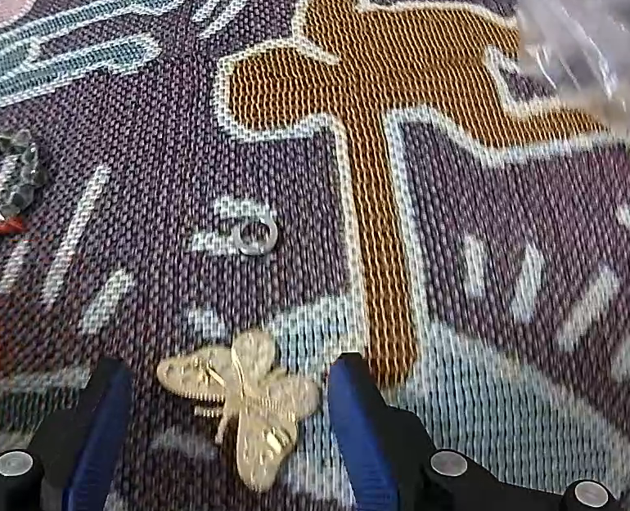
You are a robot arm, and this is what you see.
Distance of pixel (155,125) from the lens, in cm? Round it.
17 cm.

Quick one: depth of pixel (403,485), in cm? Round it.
8 cm.

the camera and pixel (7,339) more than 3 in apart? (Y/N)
Y.

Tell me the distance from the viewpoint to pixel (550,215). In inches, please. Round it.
6 in.

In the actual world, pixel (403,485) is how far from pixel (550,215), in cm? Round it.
11 cm.

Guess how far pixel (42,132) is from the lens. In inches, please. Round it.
7 in.

